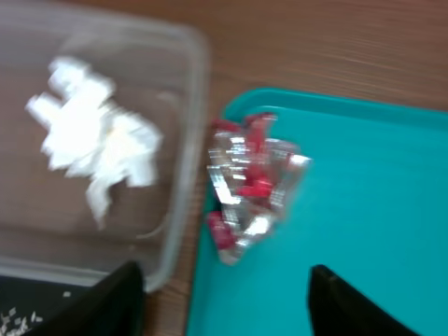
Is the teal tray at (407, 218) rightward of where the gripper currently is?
Yes
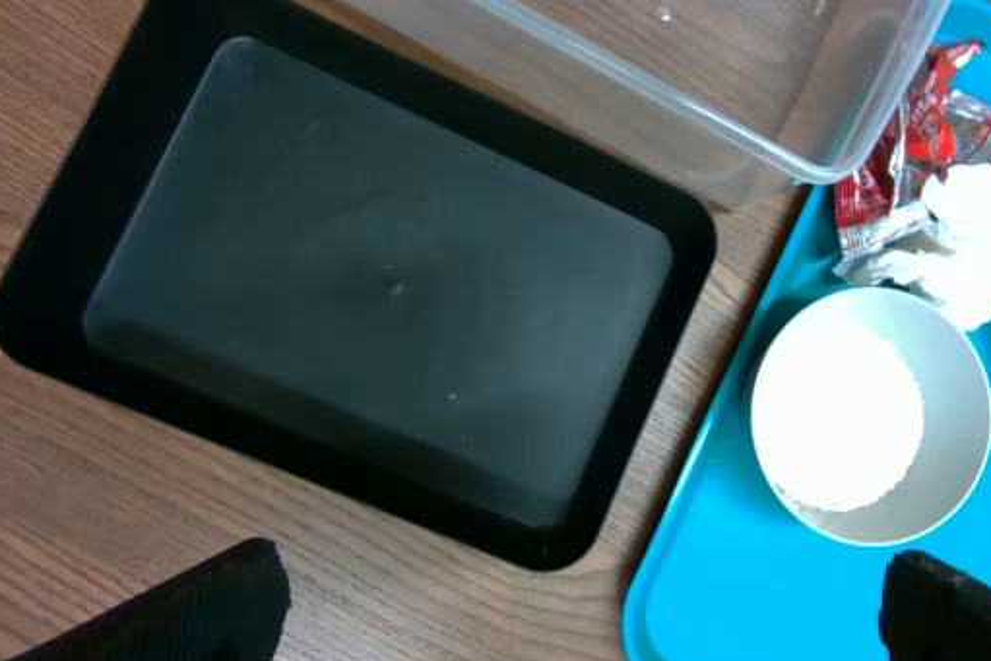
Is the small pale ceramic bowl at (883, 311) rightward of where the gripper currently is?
Yes
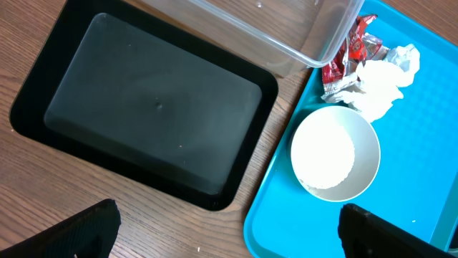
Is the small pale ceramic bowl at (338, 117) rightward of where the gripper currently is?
Yes
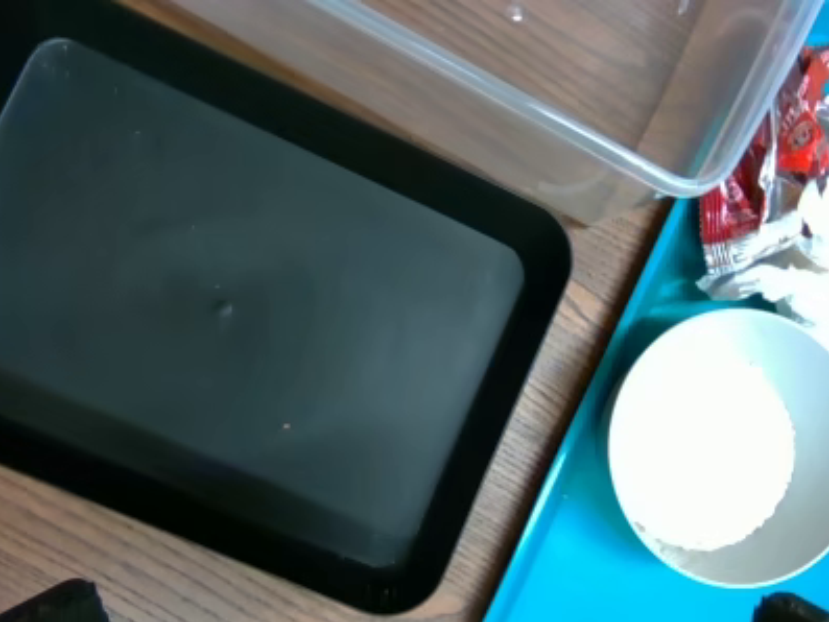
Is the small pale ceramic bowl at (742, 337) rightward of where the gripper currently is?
Yes
